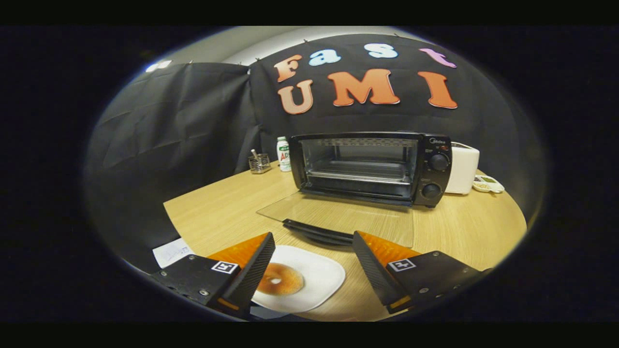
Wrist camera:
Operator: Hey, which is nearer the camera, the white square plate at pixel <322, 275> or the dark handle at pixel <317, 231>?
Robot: Going with the white square plate.
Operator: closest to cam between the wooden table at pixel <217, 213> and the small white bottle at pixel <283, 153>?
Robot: The wooden table is the nearer one.
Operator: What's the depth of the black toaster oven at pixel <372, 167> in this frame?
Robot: 390 millimeters, roughly.
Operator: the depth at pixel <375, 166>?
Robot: I'd say 394 millimeters.
